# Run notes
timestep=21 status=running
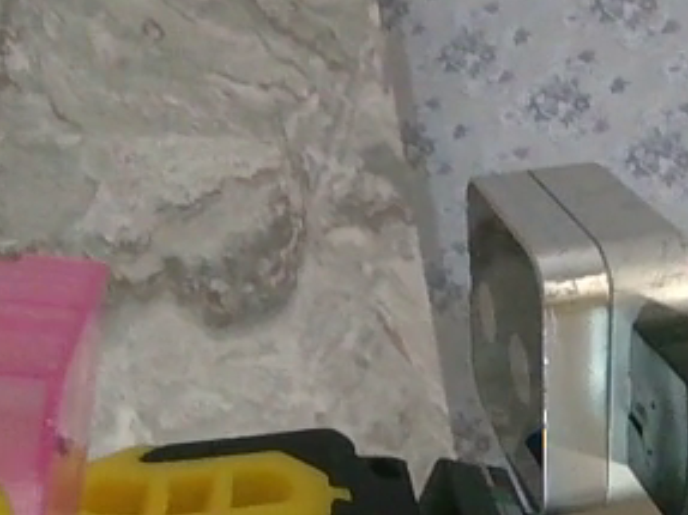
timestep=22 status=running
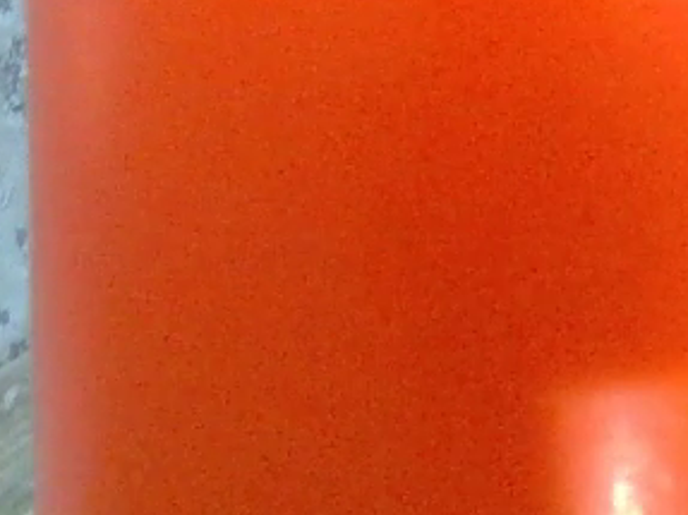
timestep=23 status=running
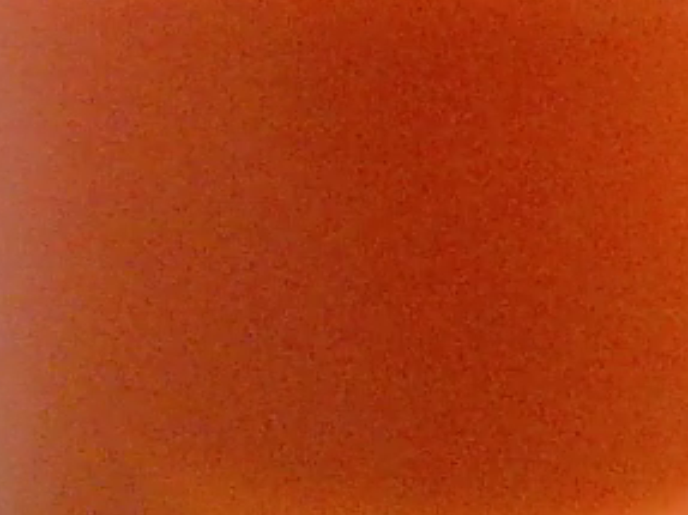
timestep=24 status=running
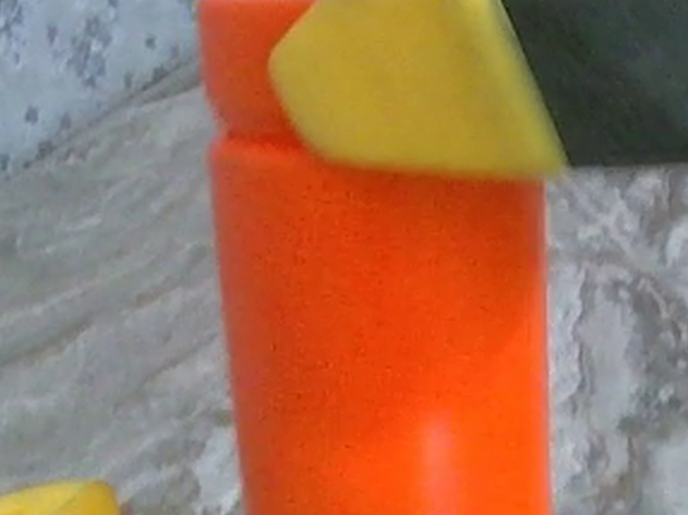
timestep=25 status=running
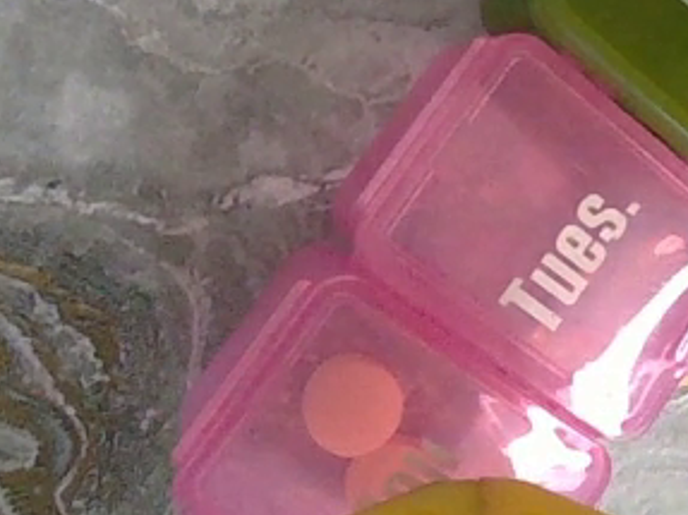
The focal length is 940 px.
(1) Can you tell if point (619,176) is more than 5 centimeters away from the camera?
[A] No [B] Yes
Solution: [B]
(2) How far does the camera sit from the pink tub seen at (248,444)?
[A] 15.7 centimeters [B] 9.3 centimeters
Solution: [B]
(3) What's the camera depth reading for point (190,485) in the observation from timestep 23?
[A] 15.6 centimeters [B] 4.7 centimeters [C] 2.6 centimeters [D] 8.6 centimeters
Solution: [B]
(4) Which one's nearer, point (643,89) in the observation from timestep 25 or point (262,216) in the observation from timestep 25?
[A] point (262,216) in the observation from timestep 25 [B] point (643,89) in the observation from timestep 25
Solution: [B]
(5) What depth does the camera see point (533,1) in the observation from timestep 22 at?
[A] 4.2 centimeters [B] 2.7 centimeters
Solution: [A]
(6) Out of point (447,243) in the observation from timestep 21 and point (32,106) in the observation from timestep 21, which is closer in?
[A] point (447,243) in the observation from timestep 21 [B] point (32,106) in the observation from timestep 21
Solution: [B]
